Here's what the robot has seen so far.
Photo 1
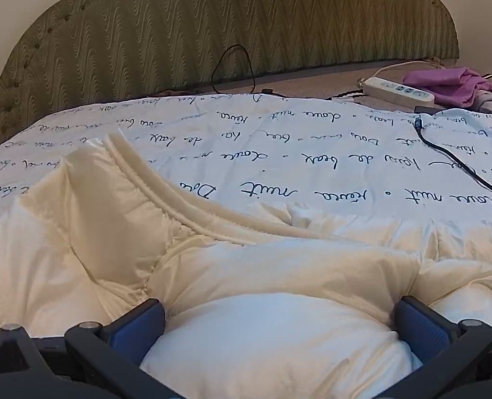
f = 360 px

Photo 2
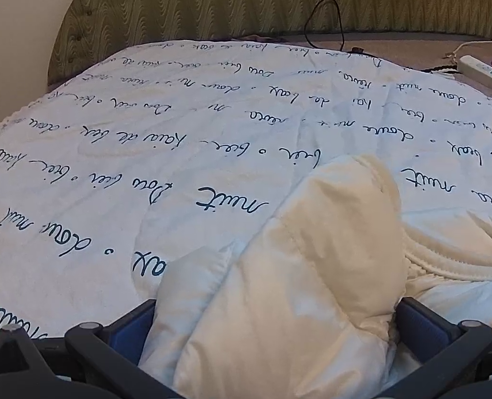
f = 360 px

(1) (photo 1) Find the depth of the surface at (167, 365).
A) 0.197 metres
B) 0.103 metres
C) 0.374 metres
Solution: B)
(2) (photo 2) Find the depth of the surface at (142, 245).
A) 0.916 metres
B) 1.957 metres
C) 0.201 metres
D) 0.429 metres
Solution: C)
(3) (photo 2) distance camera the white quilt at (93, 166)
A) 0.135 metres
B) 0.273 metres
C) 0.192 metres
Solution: B)
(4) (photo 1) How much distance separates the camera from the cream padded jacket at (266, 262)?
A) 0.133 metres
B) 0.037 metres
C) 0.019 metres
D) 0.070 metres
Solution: A)
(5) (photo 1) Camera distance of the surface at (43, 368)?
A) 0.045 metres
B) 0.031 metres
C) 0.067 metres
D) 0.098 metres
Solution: C)
